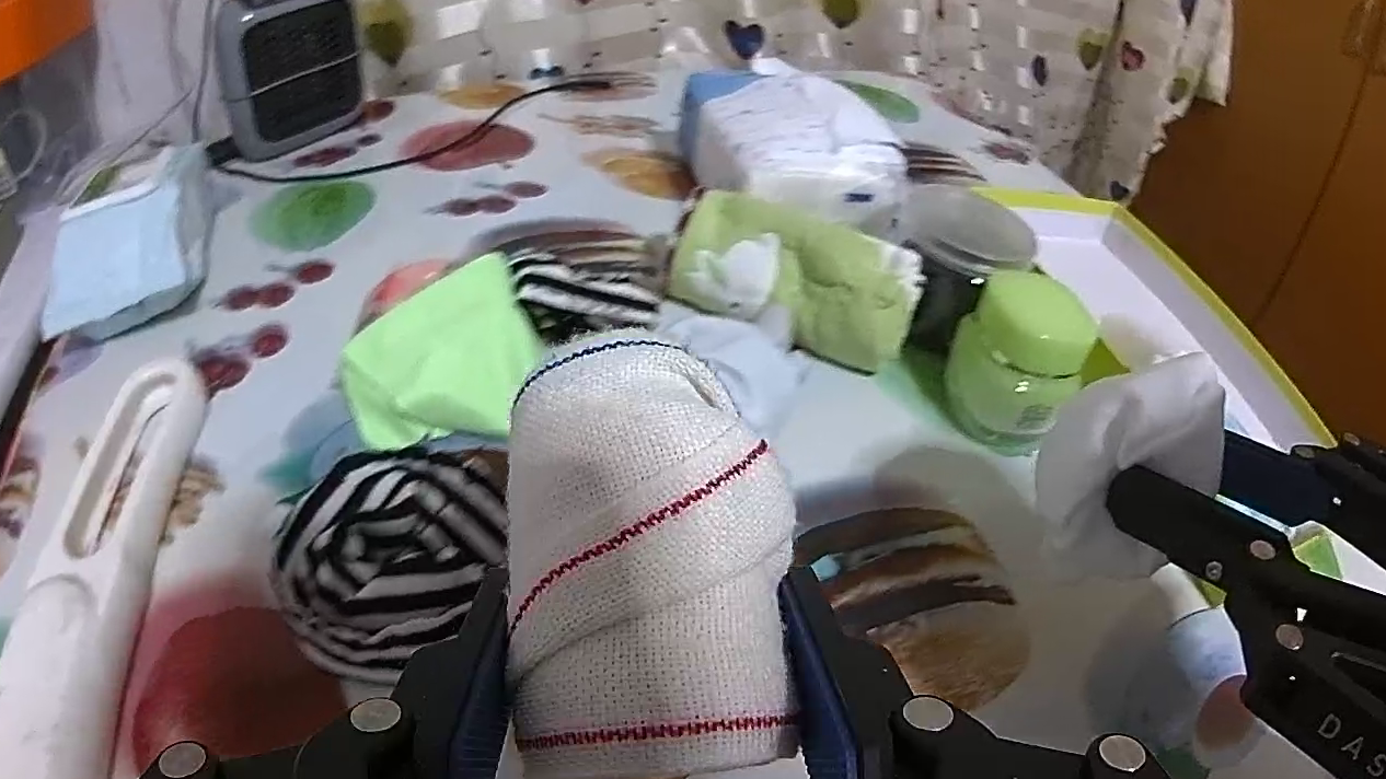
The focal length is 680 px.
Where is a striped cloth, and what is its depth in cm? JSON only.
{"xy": [388, 548], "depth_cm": 18.3}
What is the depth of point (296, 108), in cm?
41.7
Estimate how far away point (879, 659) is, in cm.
8.5
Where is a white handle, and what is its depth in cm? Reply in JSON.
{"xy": [90, 623], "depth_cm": 15.0}
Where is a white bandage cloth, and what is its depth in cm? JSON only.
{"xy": [649, 544], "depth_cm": 9.5}
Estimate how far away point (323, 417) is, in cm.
25.4
